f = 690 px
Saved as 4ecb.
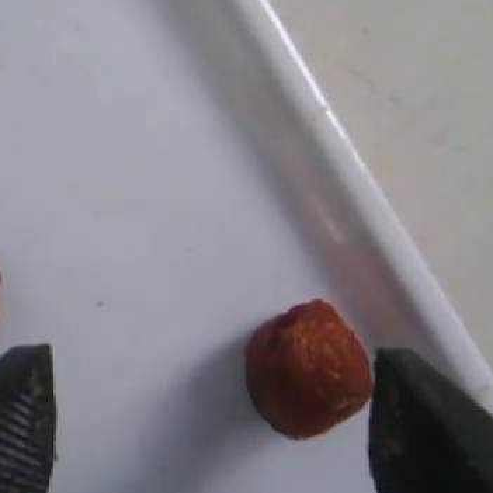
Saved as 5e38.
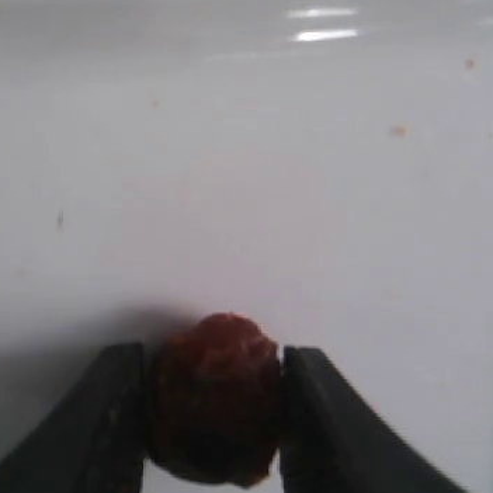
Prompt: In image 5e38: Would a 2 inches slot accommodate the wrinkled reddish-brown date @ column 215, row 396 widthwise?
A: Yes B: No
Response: A

